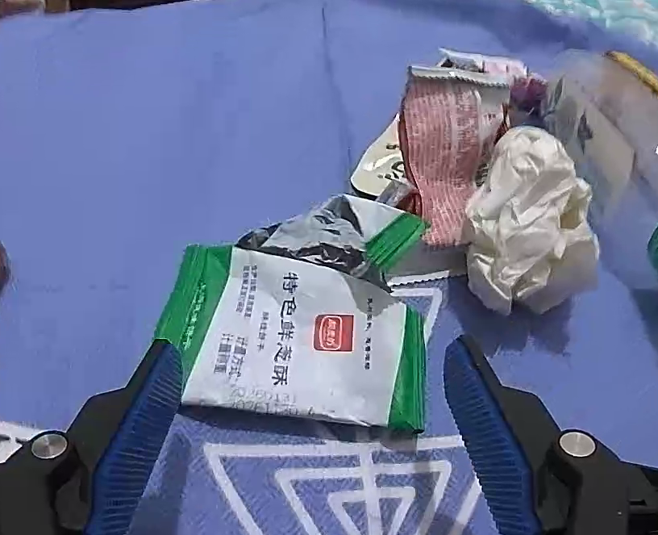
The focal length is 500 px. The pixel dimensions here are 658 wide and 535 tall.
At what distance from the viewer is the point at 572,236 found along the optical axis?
16.3 cm

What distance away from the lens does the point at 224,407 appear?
14.6 cm

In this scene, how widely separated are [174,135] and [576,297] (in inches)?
8.85

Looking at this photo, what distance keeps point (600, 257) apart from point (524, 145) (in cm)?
9.0

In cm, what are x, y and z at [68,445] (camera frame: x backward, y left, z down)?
(-7.2, 4.3, 3.1)

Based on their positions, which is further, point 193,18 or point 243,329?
point 193,18

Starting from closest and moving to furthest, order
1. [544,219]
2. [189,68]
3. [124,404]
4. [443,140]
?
[124,404] < [544,219] < [443,140] < [189,68]

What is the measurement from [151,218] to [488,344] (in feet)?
0.504

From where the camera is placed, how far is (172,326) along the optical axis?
165 mm

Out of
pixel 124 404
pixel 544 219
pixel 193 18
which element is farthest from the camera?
pixel 193 18

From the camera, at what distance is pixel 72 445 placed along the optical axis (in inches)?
2.84

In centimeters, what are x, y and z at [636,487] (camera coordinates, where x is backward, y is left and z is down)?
(-6.7, -5.3, 3.9)

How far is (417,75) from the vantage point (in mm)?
187

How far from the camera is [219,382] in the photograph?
14.9 centimetres

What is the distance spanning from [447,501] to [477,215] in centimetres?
9.8

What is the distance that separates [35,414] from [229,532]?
7.6 centimetres

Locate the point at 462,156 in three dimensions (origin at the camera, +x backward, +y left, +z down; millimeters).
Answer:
(-195, -55, -45)

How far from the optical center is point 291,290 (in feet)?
0.571

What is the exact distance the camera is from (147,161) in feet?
0.800

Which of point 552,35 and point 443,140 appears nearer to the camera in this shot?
point 443,140

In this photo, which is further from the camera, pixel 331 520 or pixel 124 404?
pixel 331 520

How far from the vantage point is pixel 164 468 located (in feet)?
0.450

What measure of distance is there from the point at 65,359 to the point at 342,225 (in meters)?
0.110
